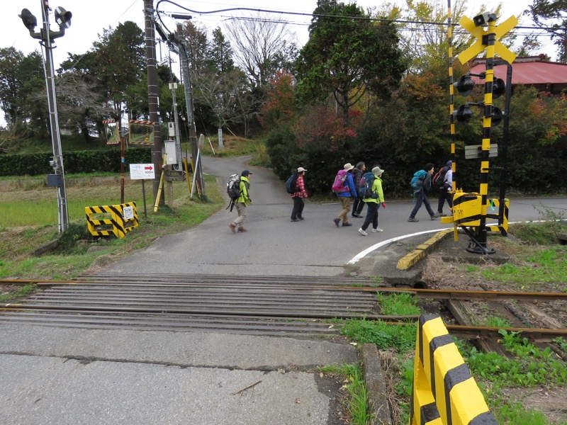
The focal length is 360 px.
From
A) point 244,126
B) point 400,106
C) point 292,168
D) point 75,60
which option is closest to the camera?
point 400,106

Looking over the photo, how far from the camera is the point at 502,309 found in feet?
15.2

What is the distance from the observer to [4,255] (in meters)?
9.05

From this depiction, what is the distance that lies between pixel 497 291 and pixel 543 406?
2577 mm

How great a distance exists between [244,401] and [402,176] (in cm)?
1514

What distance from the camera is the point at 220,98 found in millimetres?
38875

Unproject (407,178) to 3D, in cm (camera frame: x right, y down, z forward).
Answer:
(572, -159, 1645)

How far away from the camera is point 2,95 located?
4366cm

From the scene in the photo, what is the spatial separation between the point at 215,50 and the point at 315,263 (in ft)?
145

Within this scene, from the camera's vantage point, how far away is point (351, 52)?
15.3 metres

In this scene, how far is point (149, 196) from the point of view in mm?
19594

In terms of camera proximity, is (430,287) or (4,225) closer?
(430,287)

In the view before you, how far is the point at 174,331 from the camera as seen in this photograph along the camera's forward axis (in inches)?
157

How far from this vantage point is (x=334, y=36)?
1576 centimetres

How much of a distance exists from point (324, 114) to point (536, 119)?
9561mm

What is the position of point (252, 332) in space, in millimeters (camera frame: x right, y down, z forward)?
(-342, 1332, 3943)

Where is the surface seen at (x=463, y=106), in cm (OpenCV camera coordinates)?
(319, -188, 631)

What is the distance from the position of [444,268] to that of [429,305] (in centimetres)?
126

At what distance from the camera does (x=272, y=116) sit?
103 ft

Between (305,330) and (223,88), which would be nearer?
(305,330)

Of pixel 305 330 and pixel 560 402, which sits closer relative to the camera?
pixel 560 402

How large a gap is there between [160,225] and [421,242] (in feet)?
23.6

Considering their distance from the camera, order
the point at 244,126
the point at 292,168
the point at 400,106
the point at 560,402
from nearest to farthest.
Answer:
1. the point at 560,402
2. the point at 400,106
3. the point at 292,168
4. the point at 244,126
